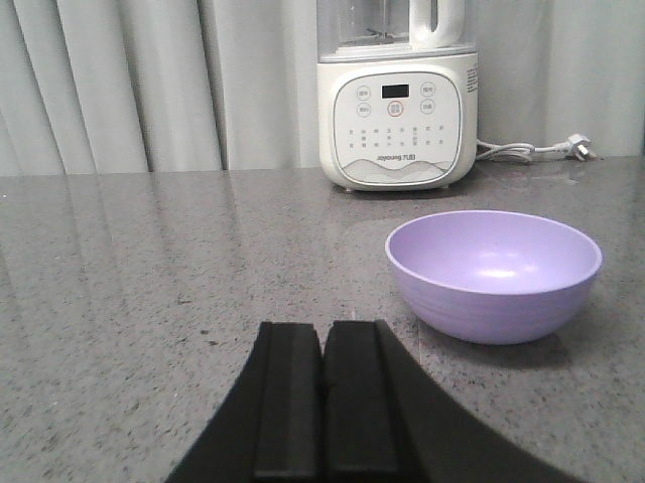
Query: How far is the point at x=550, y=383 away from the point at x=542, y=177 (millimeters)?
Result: Roughly 440 mm.
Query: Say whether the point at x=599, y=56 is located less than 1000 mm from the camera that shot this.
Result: Yes
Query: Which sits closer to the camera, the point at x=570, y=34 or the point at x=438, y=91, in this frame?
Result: The point at x=438, y=91, I think.
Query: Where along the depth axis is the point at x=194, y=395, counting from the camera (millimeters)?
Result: Roughly 305 mm.
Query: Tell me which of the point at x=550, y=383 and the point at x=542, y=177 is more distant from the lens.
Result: The point at x=542, y=177, I'd say.
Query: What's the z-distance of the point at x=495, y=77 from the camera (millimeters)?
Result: Maybe 740 mm.
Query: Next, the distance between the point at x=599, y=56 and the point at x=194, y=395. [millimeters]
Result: Straight line: 714 mm.
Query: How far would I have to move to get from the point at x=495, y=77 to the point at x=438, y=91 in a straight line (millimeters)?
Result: That's roughly 218 mm.
